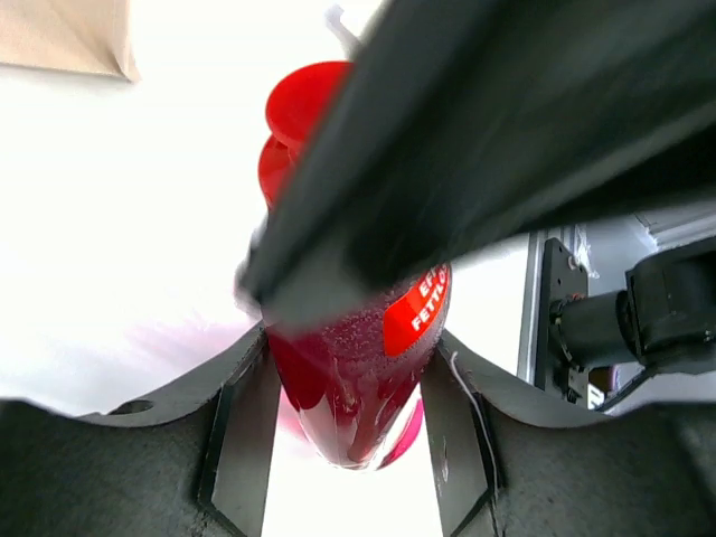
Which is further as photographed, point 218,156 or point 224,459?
point 218,156

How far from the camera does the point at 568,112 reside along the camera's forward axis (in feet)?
0.113

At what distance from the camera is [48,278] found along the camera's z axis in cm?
18.0

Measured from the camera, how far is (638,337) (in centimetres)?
33.4

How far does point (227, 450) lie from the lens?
0.077m

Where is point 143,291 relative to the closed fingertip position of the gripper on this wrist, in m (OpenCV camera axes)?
(-0.099, -0.010, 0.053)

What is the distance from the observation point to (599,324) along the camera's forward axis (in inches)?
14.34

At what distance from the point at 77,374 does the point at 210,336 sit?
0.189 feet

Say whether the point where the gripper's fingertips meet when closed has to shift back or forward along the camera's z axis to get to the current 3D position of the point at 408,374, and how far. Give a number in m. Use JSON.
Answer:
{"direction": "back", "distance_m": 0.041}

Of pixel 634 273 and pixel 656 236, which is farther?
pixel 656 236

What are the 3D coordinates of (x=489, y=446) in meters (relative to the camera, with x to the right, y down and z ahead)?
(0.021, 0.029, 0.071)

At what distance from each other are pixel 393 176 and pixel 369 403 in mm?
86

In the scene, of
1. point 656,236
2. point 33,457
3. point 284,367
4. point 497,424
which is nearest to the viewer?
point 33,457

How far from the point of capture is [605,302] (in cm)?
36.6

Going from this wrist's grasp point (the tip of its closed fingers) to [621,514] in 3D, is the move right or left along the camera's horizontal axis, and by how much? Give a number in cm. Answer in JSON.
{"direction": "right", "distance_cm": 2.8}

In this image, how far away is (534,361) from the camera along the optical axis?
37.5 centimetres

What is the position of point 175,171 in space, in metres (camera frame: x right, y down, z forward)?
(-0.097, -0.053, 0.228)

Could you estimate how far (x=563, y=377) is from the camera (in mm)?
376

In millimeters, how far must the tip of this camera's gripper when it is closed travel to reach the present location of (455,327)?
195

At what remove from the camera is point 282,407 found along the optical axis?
227mm

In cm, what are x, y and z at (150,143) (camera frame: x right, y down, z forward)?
(-10.8, -6.7, 22.4)

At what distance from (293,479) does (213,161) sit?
0.575 feet

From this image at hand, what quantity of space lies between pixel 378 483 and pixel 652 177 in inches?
9.56

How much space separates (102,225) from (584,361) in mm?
378

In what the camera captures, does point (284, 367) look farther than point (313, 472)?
No

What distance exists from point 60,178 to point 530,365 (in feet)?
1.159

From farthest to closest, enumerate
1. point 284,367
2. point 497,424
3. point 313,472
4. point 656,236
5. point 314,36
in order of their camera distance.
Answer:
point 656,236 > point 314,36 > point 313,472 > point 284,367 > point 497,424
